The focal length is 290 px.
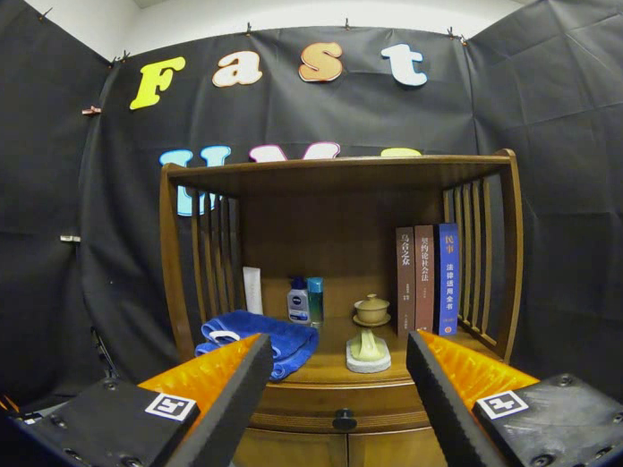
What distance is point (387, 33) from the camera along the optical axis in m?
1.083

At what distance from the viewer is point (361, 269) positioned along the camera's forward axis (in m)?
0.728

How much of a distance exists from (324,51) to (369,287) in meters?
1.181

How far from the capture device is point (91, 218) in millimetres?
1114

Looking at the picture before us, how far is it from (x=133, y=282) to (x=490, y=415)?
4.585 ft

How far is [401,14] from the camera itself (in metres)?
1.091

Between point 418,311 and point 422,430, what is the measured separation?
28.0 centimetres

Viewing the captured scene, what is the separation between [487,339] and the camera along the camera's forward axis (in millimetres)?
437

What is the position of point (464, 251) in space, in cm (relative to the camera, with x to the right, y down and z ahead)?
(31.7, 4.8, 55.4)

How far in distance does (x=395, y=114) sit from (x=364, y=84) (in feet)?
0.688

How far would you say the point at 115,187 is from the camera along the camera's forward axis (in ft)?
3.695

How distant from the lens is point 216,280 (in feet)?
2.028

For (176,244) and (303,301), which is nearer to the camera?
(176,244)

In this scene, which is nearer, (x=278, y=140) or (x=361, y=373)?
(x=361, y=373)

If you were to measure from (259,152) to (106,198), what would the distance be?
2.592 feet

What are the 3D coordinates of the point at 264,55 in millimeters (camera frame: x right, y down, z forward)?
(-244, -939, 1118)

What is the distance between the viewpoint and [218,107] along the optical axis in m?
1.129

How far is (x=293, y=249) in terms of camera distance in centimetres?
75.0

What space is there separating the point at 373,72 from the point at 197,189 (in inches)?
40.54

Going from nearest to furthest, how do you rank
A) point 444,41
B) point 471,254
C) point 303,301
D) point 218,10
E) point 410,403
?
point 410,403, point 471,254, point 303,301, point 444,41, point 218,10

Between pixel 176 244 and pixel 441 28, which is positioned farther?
pixel 441 28

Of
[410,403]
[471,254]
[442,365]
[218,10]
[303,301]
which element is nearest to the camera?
[442,365]

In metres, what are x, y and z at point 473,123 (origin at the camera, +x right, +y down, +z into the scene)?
(0.702, -0.546, 1.052)
